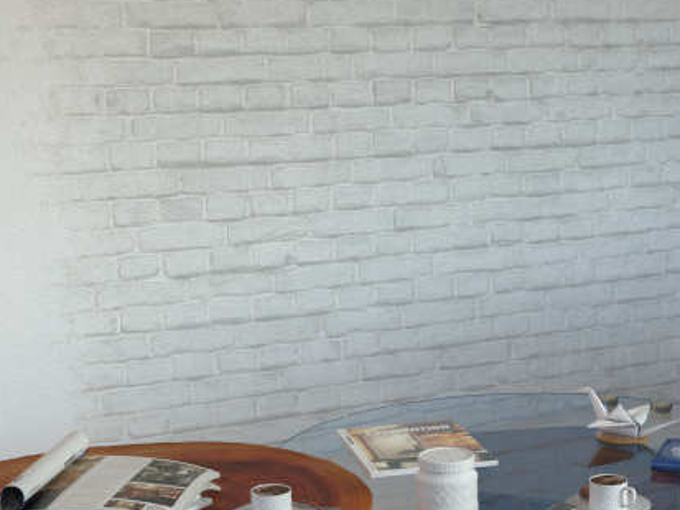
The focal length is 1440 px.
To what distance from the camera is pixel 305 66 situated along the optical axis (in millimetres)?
4064

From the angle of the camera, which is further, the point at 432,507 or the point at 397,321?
the point at 397,321

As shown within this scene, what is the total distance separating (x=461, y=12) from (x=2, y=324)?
1.59 m

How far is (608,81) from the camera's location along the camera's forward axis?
14.7ft

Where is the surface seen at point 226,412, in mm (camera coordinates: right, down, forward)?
(-322, 450, 4088)

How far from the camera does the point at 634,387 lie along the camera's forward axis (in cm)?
468

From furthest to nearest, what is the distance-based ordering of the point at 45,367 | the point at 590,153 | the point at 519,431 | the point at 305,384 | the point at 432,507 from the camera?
1. the point at 590,153
2. the point at 305,384
3. the point at 45,367
4. the point at 519,431
5. the point at 432,507

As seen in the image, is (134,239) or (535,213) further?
(535,213)

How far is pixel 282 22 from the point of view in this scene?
4017 millimetres

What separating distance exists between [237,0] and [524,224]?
1.13 meters

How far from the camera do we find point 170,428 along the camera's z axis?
158 inches

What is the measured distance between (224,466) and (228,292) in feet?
4.62

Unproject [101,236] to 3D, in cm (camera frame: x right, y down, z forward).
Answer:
(-63, -5, 388)

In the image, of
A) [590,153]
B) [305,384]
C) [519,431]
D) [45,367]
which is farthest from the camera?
[590,153]

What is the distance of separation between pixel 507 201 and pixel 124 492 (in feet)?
7.61

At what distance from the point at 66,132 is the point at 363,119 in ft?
2.79

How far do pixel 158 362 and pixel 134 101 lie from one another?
71 centimetres

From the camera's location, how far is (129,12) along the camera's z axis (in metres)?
3.84

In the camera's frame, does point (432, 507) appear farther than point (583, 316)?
No

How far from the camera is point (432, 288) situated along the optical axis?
4.31m

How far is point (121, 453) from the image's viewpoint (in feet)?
9.14

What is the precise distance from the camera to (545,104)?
440 cm

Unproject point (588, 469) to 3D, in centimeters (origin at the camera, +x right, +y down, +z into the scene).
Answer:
(47, 41, 268)
